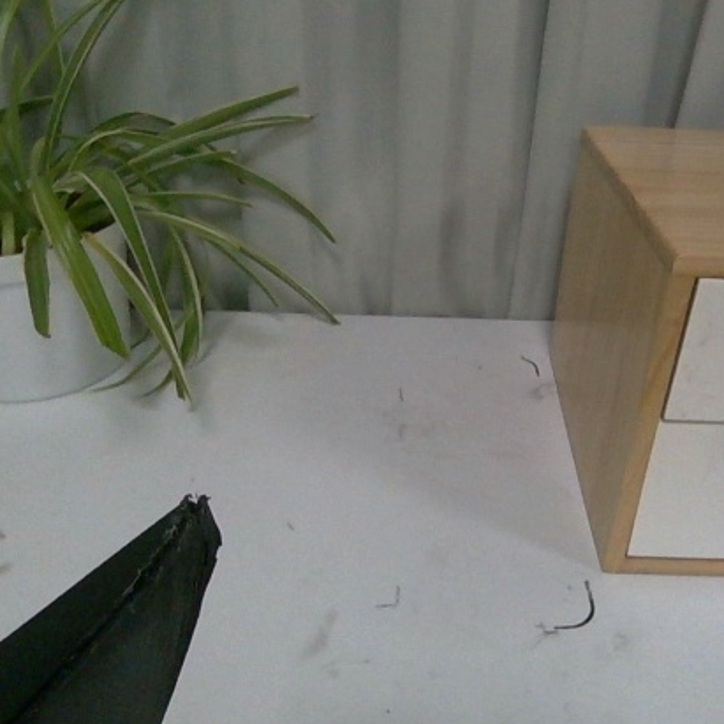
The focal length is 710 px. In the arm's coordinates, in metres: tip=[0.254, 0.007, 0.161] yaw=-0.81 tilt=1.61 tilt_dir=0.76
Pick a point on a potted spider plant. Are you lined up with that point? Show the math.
Potted spider plant: pixel (27, 243)
Going straight down, the gripper lands: below the image
Offset right in the image: about -0.255 m
Offset up in the image: about 0.348 m
Image right, in the arm's axes = (cos(yaw), sin(yaw)) = (cos(-0.81), sin(-0.81)) = (0.689, -0.724)
Image up, in the arm's axes = (-sin(yaw), cos(yaw)) = (0.724, 0.689)
Move = offset right * image right + offset up * image up = -0.255 * (0.689, -0.724) + 0.348 * (0.724, 0.689) = (0.076, 0.424) m
Goal = tip + move = (0.254, 0.007) + (0.076, 0.424) = (0.330, 0.431) m
Length of the move = sqrt(0.076^2 + 0.424^2) = 0.431 m
Lined up (within 0.02 m)? 0.431 >= 0.02, so no
